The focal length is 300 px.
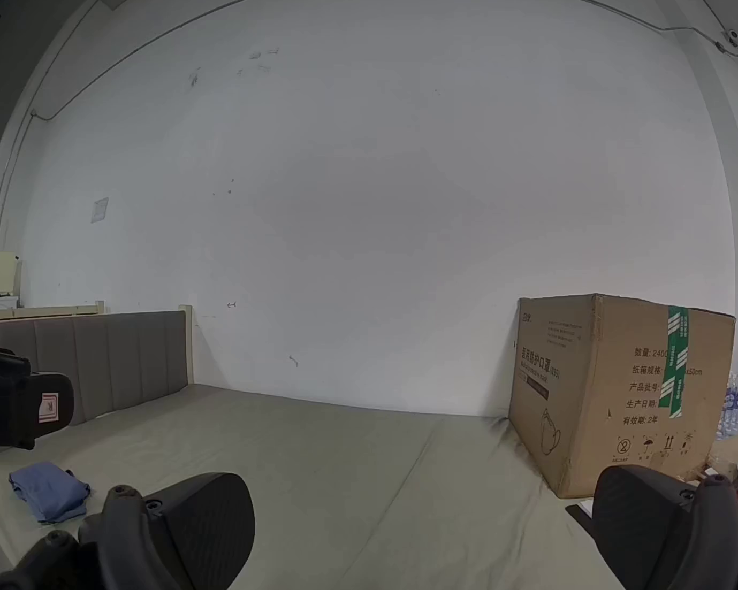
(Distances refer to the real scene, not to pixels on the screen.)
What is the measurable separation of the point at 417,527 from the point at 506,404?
2.636 ft

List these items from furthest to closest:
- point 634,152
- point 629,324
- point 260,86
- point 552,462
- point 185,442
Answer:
point 260,86 > point 634,152 > point 185,442 > point 552,462 > point 629,324

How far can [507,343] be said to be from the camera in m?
1.119

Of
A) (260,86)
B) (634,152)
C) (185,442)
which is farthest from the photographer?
(260,86)

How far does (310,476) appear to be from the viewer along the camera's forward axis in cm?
64.9

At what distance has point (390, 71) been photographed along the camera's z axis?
49.88 inches

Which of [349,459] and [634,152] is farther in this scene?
[634,152]

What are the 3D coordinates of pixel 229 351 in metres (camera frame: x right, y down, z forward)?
(-0.676, 0.253, 1.361)

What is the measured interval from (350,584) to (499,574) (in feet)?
0.799

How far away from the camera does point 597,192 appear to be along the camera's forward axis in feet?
3.444

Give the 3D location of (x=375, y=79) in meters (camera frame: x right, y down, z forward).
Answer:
(-0.011, -1.065, 1.280)

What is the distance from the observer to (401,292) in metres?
1.212

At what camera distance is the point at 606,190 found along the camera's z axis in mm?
1040

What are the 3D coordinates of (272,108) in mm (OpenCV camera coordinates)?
(-530, -970, 1380)

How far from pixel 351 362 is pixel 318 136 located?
1.037 metres

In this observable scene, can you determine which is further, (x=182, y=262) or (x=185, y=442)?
(x=182, y=262)

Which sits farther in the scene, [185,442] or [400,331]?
[400,331]

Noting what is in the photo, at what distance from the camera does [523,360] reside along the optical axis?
100.0 cm

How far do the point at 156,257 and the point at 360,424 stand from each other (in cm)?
144.3

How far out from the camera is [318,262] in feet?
4.220

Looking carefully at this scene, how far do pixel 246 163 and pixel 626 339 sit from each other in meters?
1.655

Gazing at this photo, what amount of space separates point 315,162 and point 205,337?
0.975 metres

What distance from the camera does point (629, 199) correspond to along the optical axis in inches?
39.80
